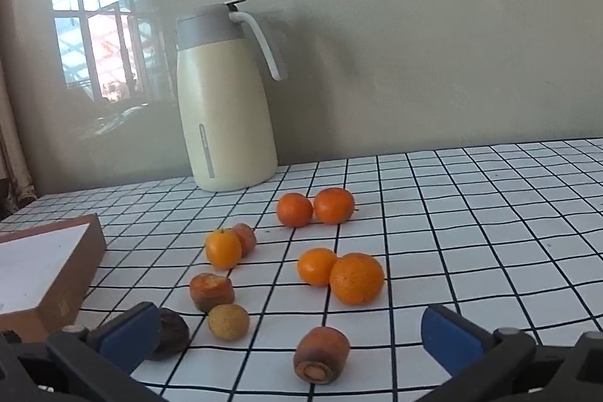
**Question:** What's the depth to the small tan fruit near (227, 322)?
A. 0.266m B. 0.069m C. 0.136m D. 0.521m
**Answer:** A

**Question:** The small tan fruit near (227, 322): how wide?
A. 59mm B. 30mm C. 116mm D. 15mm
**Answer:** B

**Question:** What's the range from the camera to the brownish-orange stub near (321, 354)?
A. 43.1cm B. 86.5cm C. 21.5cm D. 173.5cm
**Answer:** C

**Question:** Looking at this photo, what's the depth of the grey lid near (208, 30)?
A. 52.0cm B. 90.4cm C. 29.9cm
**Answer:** A

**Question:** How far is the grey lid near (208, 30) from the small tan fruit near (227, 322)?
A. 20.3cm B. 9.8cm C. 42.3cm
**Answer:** C

